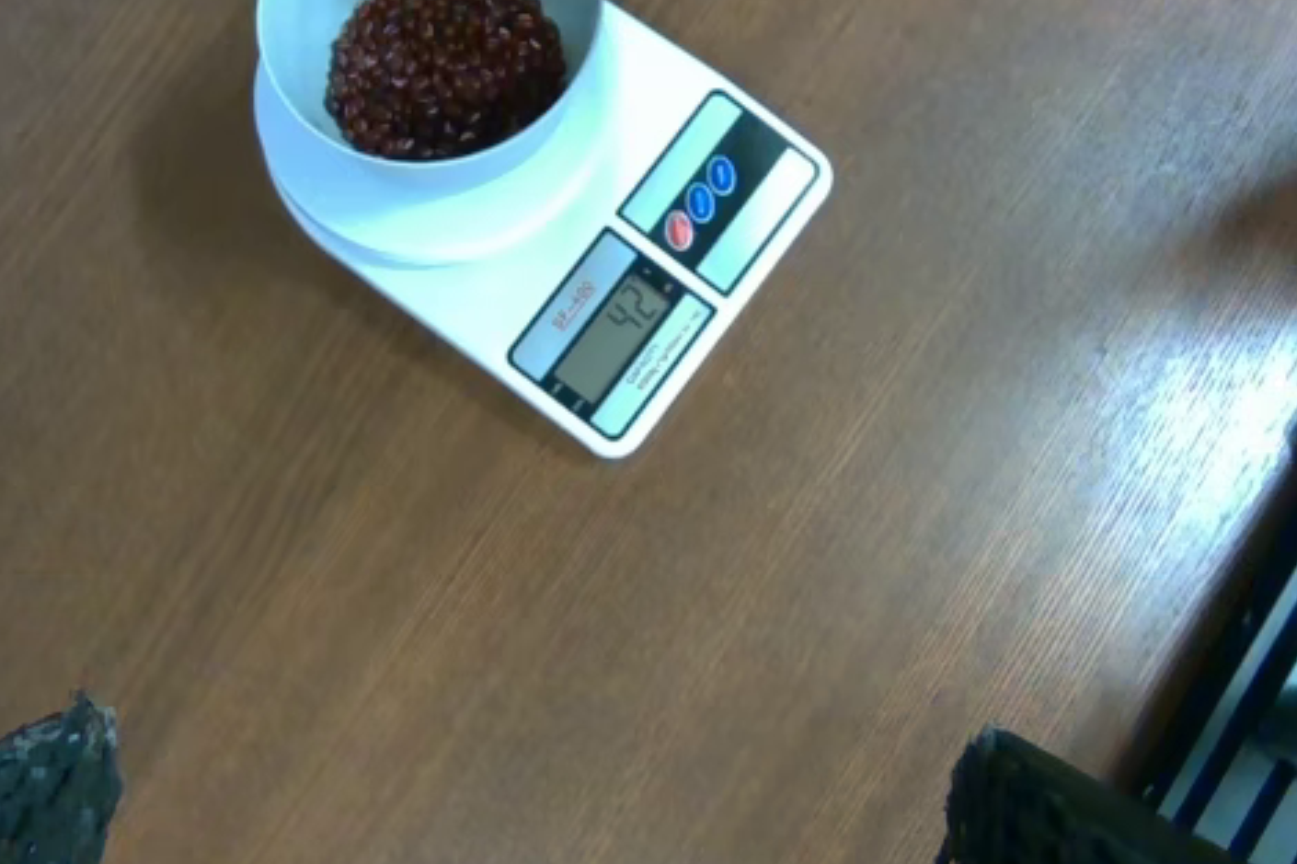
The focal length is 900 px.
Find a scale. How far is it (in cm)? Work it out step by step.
Location: (580, 269)
Edge pixels: (409, 310), (631, 14)
Size in pixels = sqrt((631 - 409)**2 + (310 - 14)**2) = 370 px
Actual size ~ 15.4 cm
Depth = focal length * actual size / size in pixels = 900 * 15.4 / 370 = 37.5 cm
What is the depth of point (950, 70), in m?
0.38
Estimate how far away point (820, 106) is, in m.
0.38
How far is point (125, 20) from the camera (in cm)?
41.0
